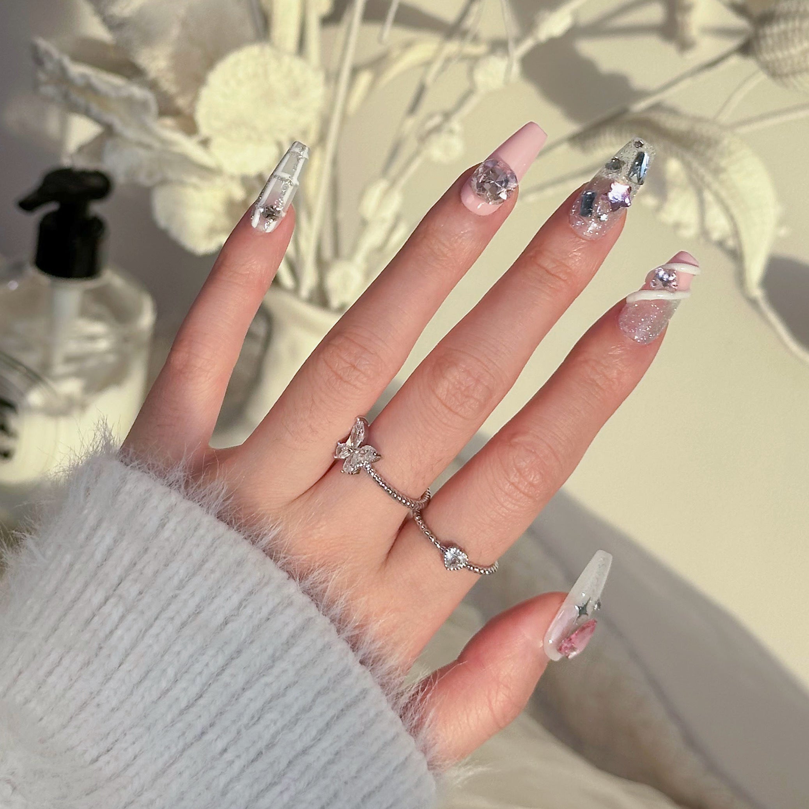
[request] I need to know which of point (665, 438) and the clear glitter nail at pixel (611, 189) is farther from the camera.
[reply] point (665, 438)
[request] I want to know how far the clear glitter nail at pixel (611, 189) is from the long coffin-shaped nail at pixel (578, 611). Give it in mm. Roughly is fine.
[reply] 85
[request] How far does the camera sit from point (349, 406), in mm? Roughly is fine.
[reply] 249
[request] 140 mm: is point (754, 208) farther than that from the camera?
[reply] Yes
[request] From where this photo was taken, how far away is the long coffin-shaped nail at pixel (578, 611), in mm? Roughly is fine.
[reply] 246
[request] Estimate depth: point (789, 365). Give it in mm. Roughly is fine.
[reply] 295
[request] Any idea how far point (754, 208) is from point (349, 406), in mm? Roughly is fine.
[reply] 105
